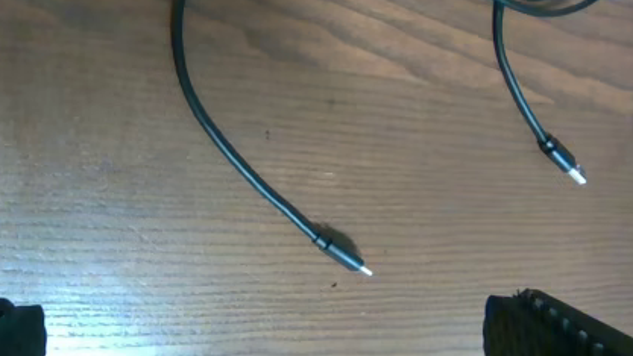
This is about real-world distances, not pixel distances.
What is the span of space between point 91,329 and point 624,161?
1.162 feet

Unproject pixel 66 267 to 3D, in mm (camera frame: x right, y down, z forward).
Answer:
(-102, 36, 192)

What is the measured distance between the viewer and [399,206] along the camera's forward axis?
27.1 centimetres

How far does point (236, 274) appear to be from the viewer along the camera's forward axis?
22.8cm

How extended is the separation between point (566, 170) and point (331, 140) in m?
0.173

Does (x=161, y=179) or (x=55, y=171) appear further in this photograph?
(x=161, y=179)

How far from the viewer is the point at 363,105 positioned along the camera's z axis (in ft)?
0.837

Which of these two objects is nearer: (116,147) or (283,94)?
(116,147)

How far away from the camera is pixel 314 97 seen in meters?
0.241

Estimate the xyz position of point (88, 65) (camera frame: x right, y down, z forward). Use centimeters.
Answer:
(-9.3, -4.6, 18.9)

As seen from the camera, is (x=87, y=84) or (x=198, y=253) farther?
(x=198, y=253)

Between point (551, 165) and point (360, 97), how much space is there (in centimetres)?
14.9

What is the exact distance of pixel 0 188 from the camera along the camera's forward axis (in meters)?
0.177

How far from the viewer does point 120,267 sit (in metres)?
0.202

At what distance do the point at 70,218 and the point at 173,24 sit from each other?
0.092 m

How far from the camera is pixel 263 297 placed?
236 mm

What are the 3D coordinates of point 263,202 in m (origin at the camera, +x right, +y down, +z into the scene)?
(-0.026, 0.011, 0.232)

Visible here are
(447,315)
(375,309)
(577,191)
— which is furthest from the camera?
(577,191)

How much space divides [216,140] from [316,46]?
6.9 centimetres

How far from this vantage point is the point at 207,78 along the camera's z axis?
0.214 meters

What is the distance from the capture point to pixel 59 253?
0.623 ft

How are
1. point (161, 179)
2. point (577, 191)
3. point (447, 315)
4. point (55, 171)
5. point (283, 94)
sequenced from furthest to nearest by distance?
1. point (577, 191)
2. point (447, 315)
3. point (283, 94)
4. point (161, 179)
5. point (55, 171)

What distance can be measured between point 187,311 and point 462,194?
16.6 centimetres
